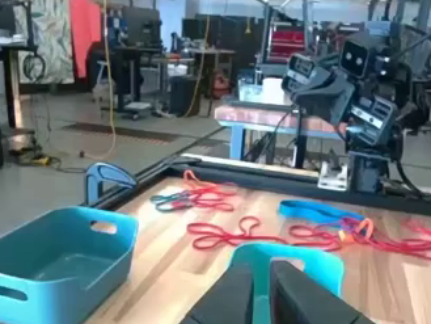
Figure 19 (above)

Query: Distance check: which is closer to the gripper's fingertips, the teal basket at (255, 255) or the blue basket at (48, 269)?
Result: The teal basket
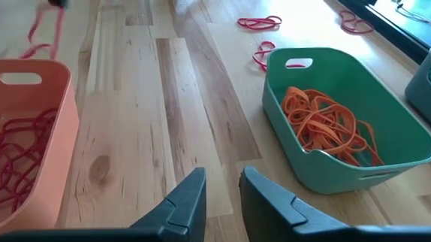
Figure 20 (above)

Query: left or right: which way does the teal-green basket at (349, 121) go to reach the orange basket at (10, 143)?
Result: Left
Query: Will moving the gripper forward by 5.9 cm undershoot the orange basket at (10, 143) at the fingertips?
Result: Yes
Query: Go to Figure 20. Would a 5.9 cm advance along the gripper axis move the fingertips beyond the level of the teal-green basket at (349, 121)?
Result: No
